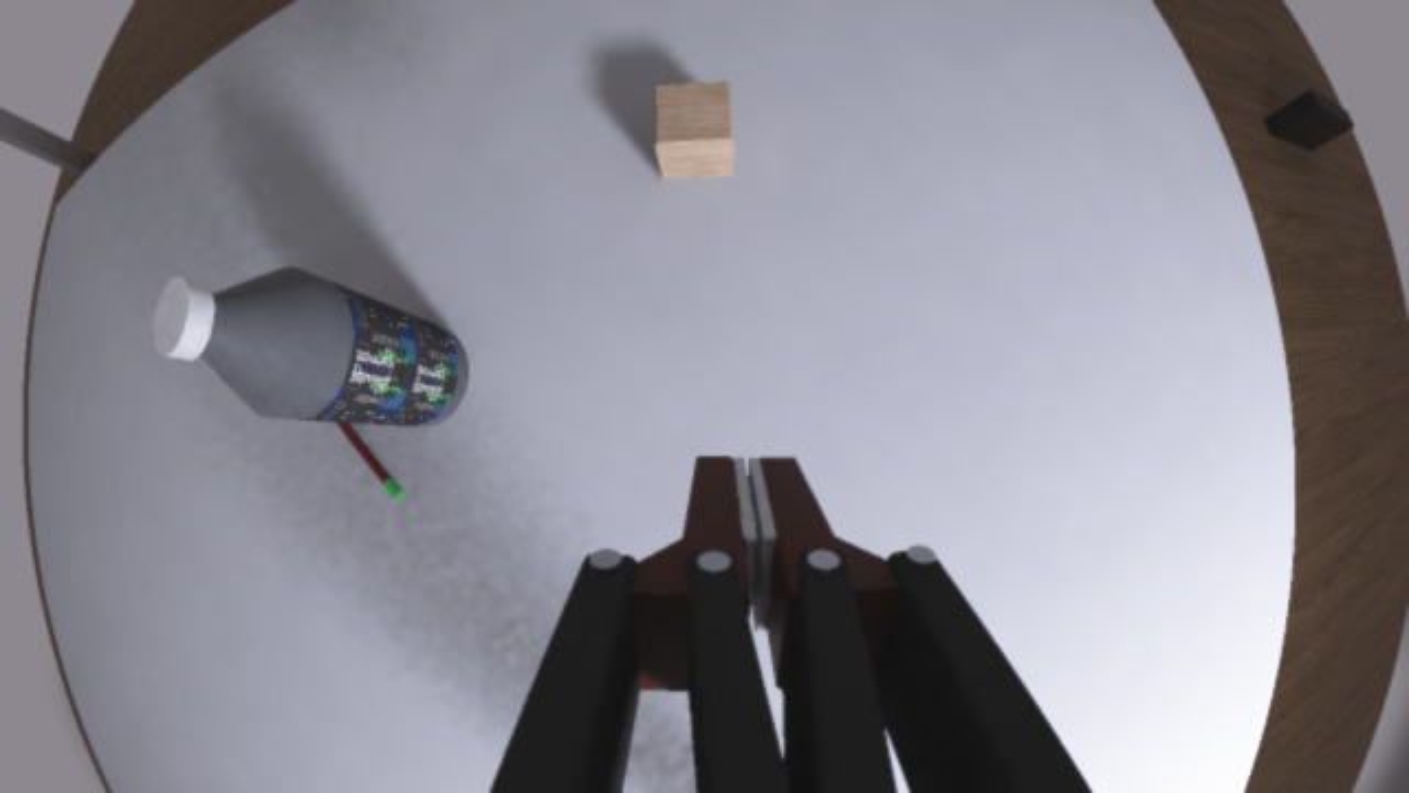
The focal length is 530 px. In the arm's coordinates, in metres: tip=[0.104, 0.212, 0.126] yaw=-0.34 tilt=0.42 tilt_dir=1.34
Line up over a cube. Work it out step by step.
Cube: pixel (694, 131)
Going straight down, the gripper lands at: (732, 460)
Offset right in the picture ≈ -0.022 m
Offset up in the picture ≈ 0.188 m
Picture right, in the arm's axes = (cos(yaw), sin(yaw)) = (cos(-0.34), sin(-0.34)) = (0.943, -0.333)
Picture up, in the arm's axes = (-sin(yaw), cos(yaw)) = (0.333, 0.943)
Move = offset right * picture right + offset up * picture up = -0.022 * (0.943, -0.333) + 0.188 * (0.333, 0.943) = (0.042, 0.185) m
New position = tip + move = (0.104, 0.212) + (0.042, 0.185) = (0.146, 0.397) m
Length of the move = sqrt(0.042^2 + 0.185^2) = 0.190 m
Lined up before the move (within 0.02 m)? 0.190 >= 0.02, so no
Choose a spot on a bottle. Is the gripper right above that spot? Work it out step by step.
Bottle: pixel (315, 349)
Going straight down, the gripper lands at: (732, 460)
Offset right in the picture ≈ -0.173 m
Offset up in the picture ≈ 0.046 m
Picture right, in the arm's axes = (cos(yaw), sin(yaw)) = (cos(-0.34), sin(-0.34)) = (0.943, -0.333)
Picture up, in the arm's axes = (-sin(yaw), cos(yaw)) = (0.333, 0.943)
Move = offset right * picture right + offset up * picture up = -0.173 * (0.943, -0.333) + 0.046 * (0.333, 0.943) = (-0.148, 0.101) m
New position = tip + move = (0.104, 0.212) + (-0.148, 0.101) = (-0.044, 0.313) m
Length of the move = sqrt((-0.148)^2 + 0.101^2) = 0.179 m
Lined up (within 0.02 m)? 0.179 >= 0.02, so no
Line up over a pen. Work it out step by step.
Pen: pixel (370, 461)
Going straight down, the gripper lands at: (732, 460)
Offset right in the picture ≈ -0.247 m
Offset up in the picture ≈ -0.009 m
Picture right, in the arm's axes = (cos(yaw), sin(yaw)) = (cos(-0.34), sin(-0.34)) = (0.943, -0.333)
Picture up, in the arm's axes = (-sin(yaw), cos(yaw)) = (0.333, 0.943)
Move = offset right * picture right + offset up * picture up = -0.247 * (0.943, -0.333) + (-0.009) * (0.333, 0.943) = (-0.236, 0.074) m
New position = tip + move = (0.104, 0.212) + (-0.236, 0.074) = (-0.132, 0.286) m
Length of the move = sqrt((-0.236)^2 + 0.074^2) = 0.247 m
Lined up before the move (within 0.02 m)? 0.247 >= 0.02, so no
